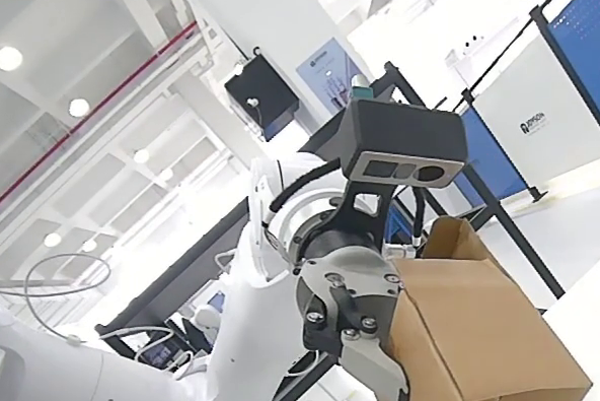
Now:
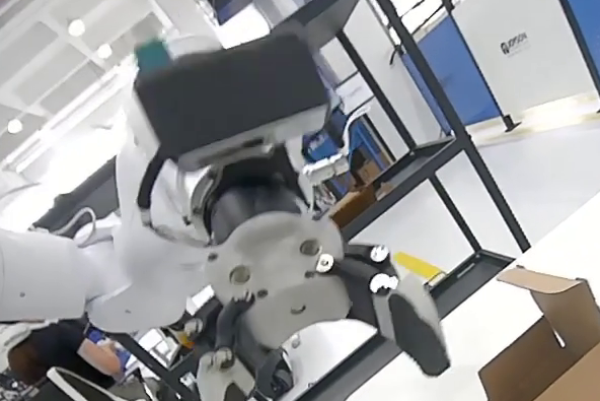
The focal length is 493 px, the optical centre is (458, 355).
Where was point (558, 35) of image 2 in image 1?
[574, 108]
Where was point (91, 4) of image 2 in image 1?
[153, 135]
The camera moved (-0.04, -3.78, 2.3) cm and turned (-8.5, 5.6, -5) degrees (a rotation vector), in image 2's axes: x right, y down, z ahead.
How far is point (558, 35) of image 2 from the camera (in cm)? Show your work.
Same point in image 1: (574, 108)
Lens distortion: too large to triangulate
Depth ~ 331.9 cm
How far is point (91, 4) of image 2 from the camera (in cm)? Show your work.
Same point in image 1: (153, 135)
Lens distortion: too large to triangulate
Depth ~ 388.5 cm
